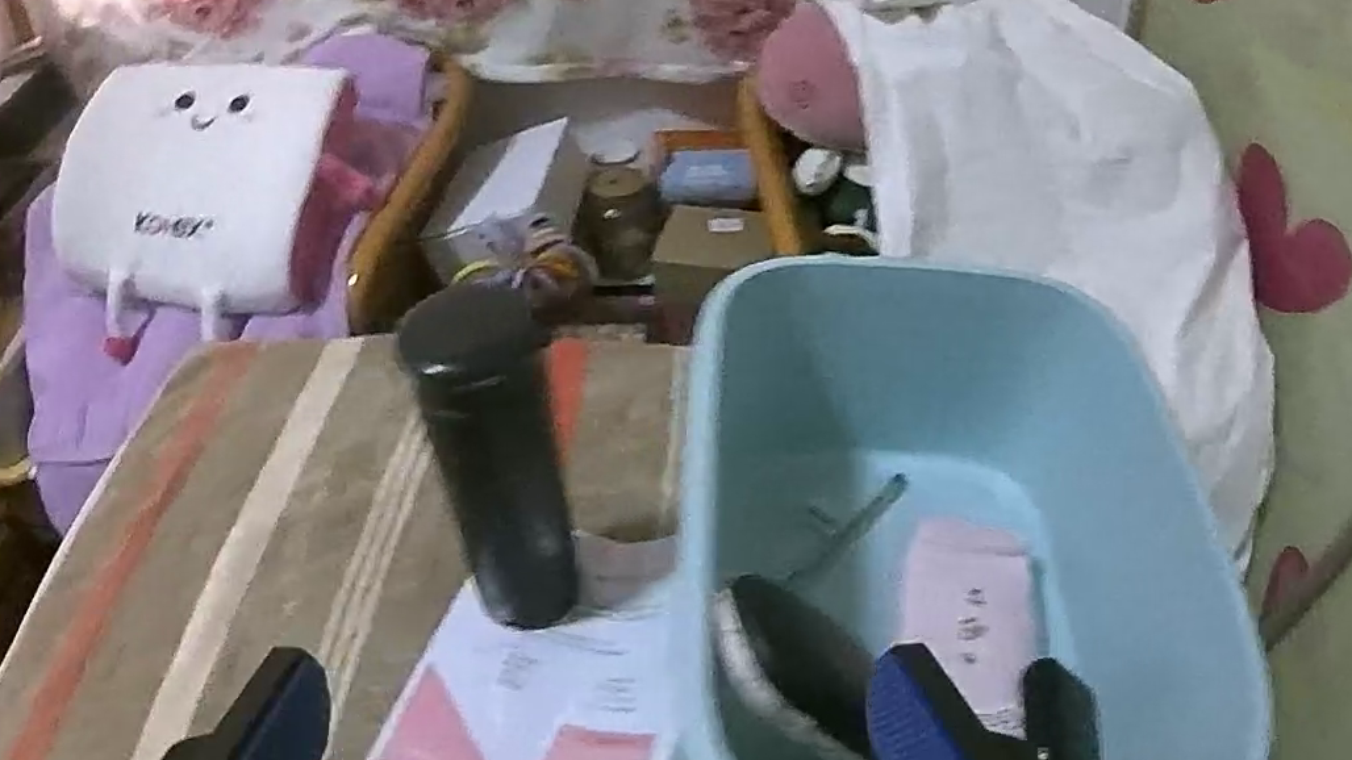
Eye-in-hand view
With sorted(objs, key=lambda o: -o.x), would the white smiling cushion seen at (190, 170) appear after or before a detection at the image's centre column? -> After
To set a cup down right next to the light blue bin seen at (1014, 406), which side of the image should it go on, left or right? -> Right
